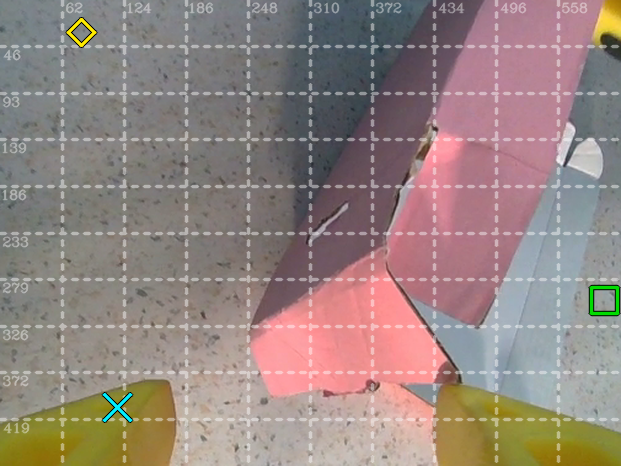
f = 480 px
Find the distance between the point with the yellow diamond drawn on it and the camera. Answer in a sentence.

The point with the yellow diamond drawn on it sits 23.7 cm from the camera.

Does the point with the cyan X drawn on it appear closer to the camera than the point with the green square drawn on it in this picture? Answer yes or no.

yes

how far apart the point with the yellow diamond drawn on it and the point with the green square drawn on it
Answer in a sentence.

The distance from the point with the yellow diamond drawn on it to the point with the green square drawn on it is 35.5 cm.

